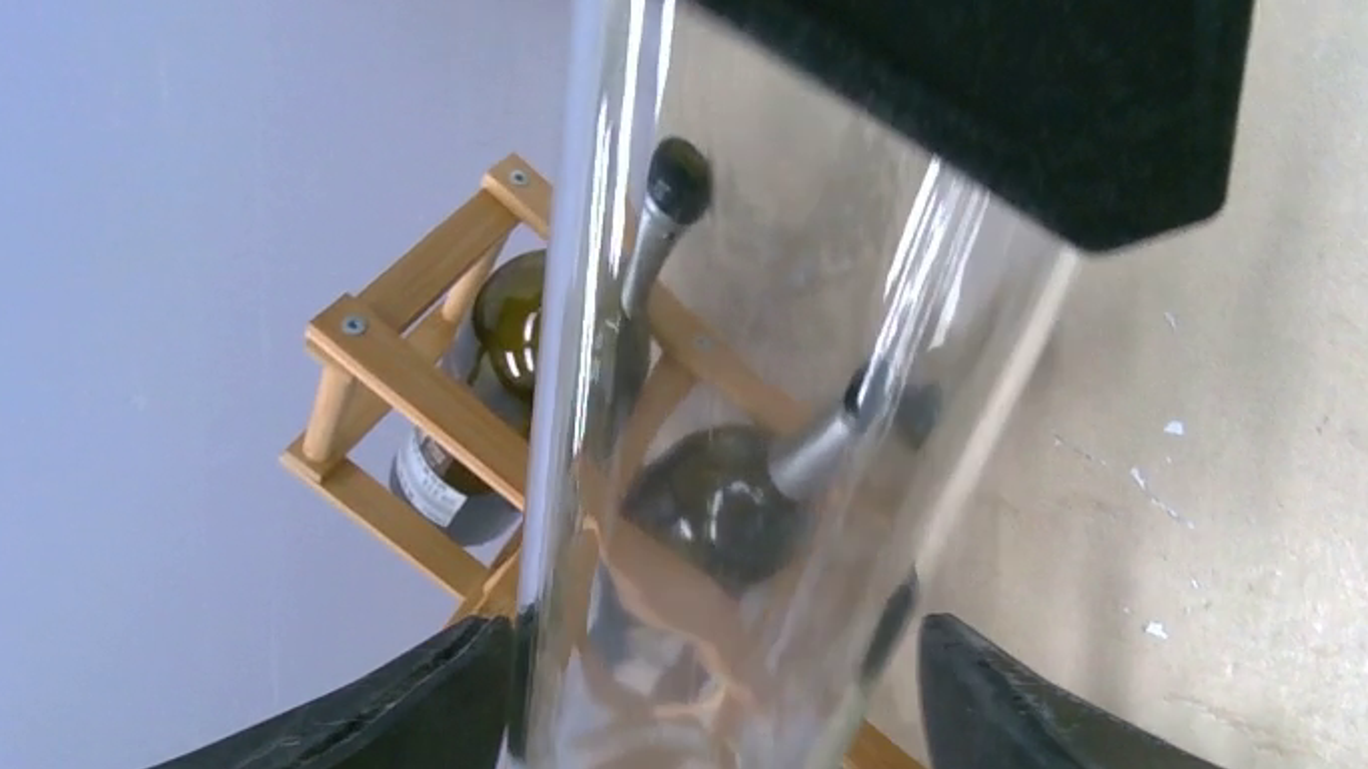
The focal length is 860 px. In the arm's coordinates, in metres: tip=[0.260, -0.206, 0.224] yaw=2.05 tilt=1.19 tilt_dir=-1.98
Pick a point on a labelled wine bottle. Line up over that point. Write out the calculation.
Labelled wine bottle: at (489, 355)
Going straight down, the gripper lands at: (1309, 562)
Gap right in the image ≈ -0.212 m
Gap up in the image ≈ 0.072 m
Image right, in the arm's axes = (cos(yaw), sin(yaw)) = (cos(2.05), sin(2.05)) = (-0.461, 0.887)
Image up, in the arm's axes = (-sin(yaw), cos(yaw)) = (-0.887, -0.461)
Move = gap right × image right + gap up × image up = -0.212 × (-0.461, 0.887) + 0.072 × (-0.887, -0.461) = (0.034, -0.221) m
New position = tip + move = (0.260, -0.206) + (0.034, -0.221) = (0.294, -0.427) m
Distance to move = √(0.034² + (-0.221)²) = 0.224 m
Already lined up (within 0.02 m)? 0.224 ≥ 0.02, so no
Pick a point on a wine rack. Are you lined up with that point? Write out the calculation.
Wine rack: at (377, 339)
Going straight down, the gripper lands at: (1309, 562)
Gap right in the image ≈ -0.203 m
Gap up in the image ≈ 0.073 m
Image right, in the arm's axes = (cos(yaw), sin(yaw)) = (cos(2.05), sin(2.05)) = (-0.461, 0.887)
Image up, in the arm's axes = (-sin(yaw), cos(yaw)) = (-0.887, -0.461)
Move = gap right × image right + gap up × image up = -0.203 × (-0.461, 0.887) + 0.073 × (-0.887, -0.461) = (0.029, -0.214) m
New position = tip + move = (0.260, -0.206) + (0.029, -0.214) = (0.289, -0.420) m
Distance to move = √(0.029² + (-0.214)²) = 0.216 m
Lined up (within 0.02 m)? 0.216 ≥ 0.02, so no
